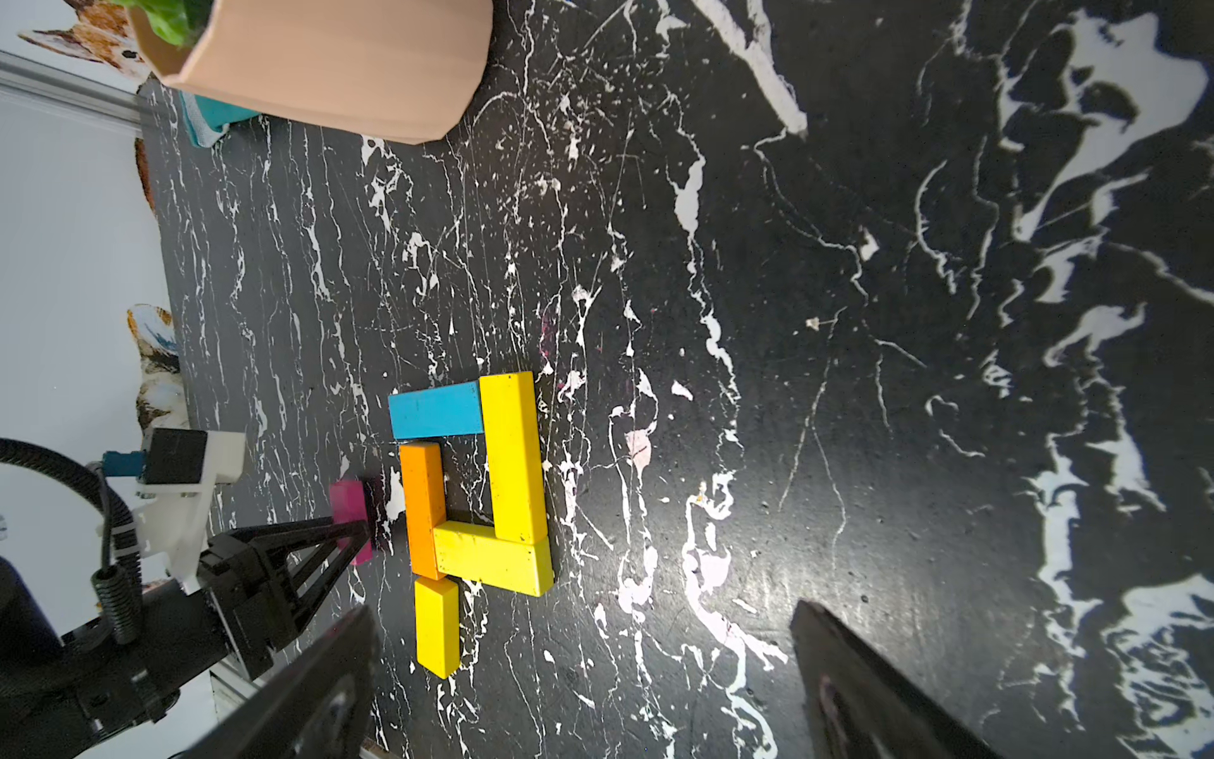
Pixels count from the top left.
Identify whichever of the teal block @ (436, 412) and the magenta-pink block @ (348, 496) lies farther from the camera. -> The magenta-pink block.
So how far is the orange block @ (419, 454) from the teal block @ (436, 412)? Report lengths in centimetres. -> 3 centimetres.
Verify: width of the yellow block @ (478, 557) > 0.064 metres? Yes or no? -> No.
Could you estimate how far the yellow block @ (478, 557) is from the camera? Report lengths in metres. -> 0.26 metres.
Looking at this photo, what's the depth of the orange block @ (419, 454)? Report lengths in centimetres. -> 29 centimetres.
